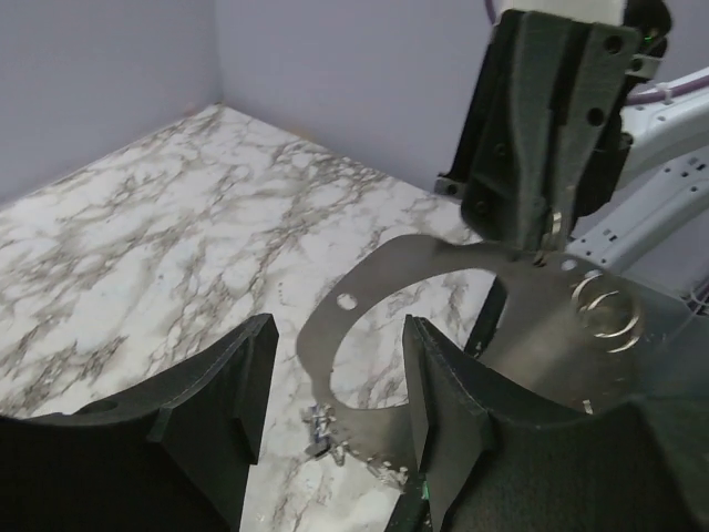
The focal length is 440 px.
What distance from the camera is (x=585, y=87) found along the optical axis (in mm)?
188

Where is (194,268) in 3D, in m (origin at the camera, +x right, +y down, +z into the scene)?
(-0.238, -0.004, 0.629)

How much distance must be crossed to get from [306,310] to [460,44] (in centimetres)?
50.2

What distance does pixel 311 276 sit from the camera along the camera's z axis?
65.7 centimetres

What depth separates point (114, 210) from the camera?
689 mm

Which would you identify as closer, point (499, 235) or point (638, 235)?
point (499, 235)

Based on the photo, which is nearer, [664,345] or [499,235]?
[499,235]

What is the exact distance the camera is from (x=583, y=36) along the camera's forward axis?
7.56 inches

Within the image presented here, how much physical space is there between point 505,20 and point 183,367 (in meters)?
0.20

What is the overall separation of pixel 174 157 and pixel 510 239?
0.78 metres

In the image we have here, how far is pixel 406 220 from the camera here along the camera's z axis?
0.79 metres

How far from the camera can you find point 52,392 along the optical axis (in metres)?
0.47

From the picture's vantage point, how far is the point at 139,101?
807 millimetres

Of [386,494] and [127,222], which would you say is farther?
[127,222]

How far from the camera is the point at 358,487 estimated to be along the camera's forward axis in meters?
0.46

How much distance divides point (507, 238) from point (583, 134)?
56 millimetres

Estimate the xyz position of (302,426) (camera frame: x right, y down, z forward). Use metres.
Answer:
(-0.063, 0.176, 0.494)

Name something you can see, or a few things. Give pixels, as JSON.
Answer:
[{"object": "keyring", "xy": [316, 349]}]
